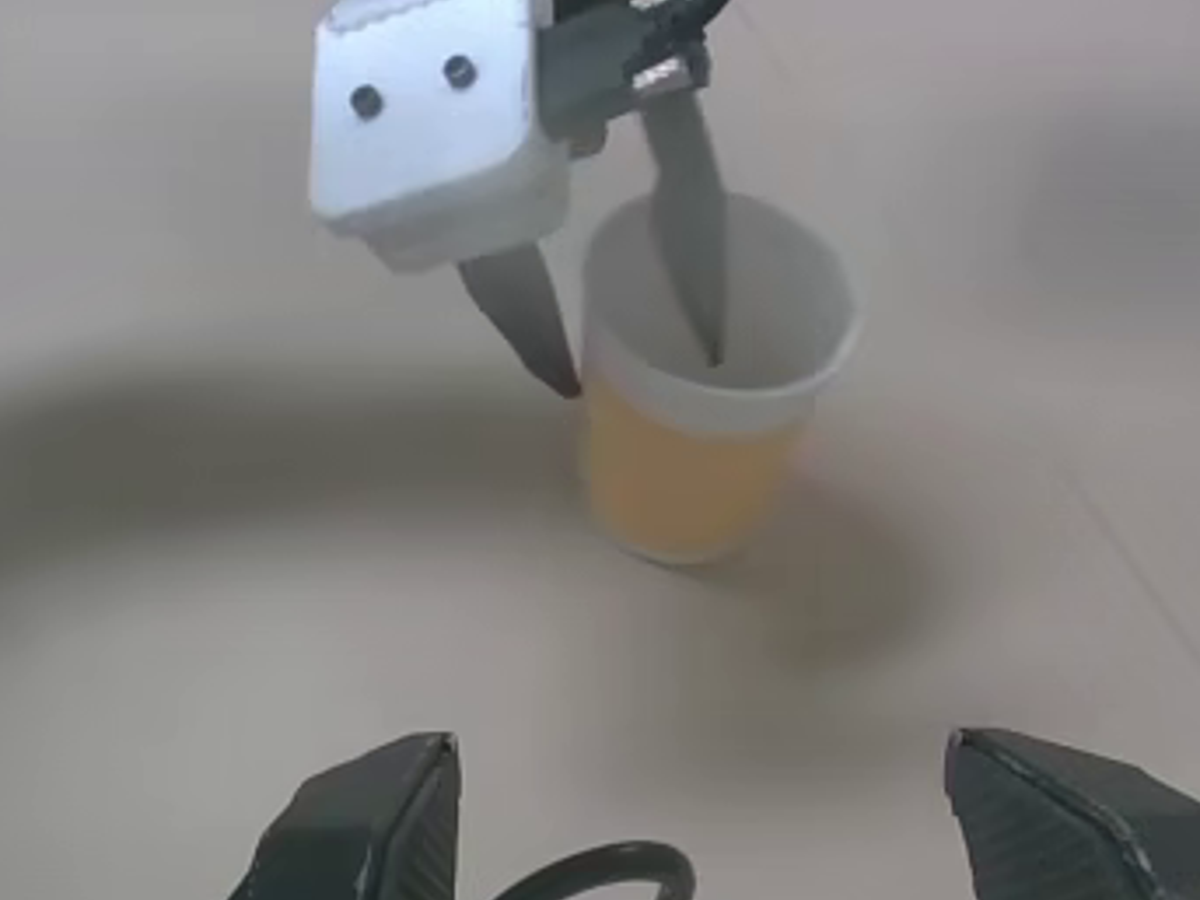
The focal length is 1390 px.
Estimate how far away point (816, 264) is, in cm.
34.7
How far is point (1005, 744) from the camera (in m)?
0.095
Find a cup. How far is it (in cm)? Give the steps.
Position in the image: (687, 435)
Edge pixels: (586, 379), (830, 379)
Size in the image = 830 − 586 = 244 px
Real size ≈ 6.2 cm
Depth = focal length × real size ÷ size in the image = 1390 × 6.2 ÷ 244 = 35.3 cm
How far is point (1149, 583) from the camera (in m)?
0.420
